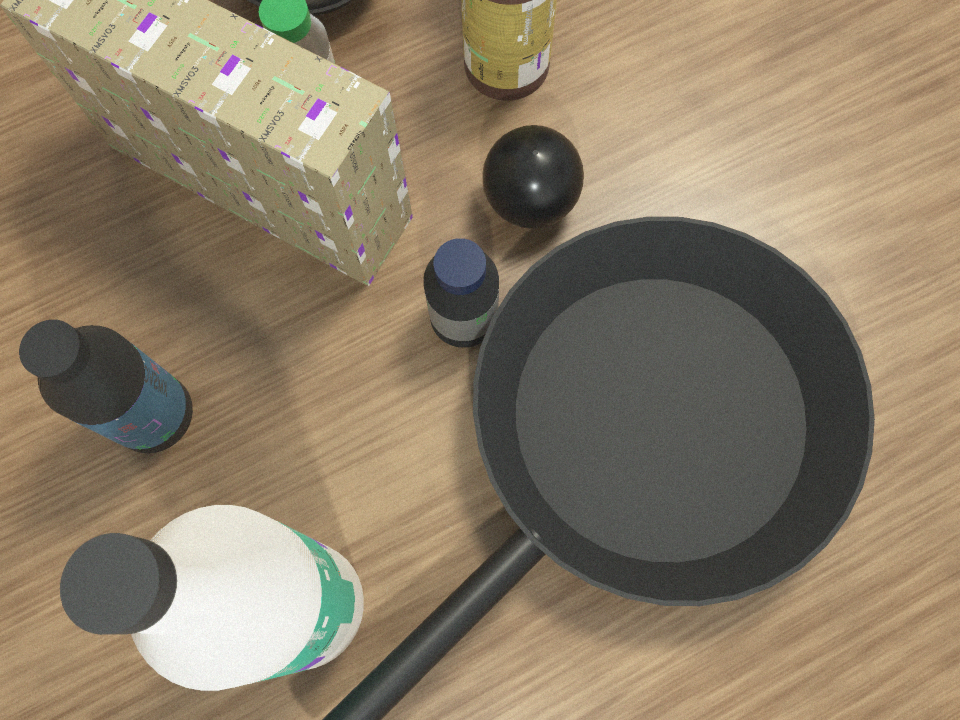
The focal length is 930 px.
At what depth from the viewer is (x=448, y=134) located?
2.159 ft

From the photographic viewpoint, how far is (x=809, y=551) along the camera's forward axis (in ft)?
1.75

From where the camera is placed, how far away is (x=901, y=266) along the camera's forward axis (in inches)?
24.71

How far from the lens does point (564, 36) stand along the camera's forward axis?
67.9 cm

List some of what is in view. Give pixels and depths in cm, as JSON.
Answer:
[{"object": "box", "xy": [234, 118], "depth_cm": 48.5}]

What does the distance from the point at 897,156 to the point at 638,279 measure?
8.18 inches

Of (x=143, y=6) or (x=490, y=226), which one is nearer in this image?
(x=143, y=6)

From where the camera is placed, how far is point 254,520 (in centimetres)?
39.2

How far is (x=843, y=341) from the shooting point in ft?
1.87

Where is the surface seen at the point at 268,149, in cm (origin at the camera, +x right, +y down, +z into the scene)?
(-11.0, -11.0, 48.5)

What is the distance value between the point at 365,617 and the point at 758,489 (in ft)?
0.84

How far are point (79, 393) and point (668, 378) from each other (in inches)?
13.85

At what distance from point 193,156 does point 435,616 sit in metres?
0.31

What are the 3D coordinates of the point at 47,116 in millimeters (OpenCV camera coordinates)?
(-309, -174, 665)

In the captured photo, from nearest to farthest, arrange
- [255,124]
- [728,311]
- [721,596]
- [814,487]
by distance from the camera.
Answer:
[255,124]
[721,596]
[814,487]
[728,311]

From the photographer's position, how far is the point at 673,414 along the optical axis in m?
0.60

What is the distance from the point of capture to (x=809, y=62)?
67.2 centimetres

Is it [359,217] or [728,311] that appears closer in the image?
[359,217]
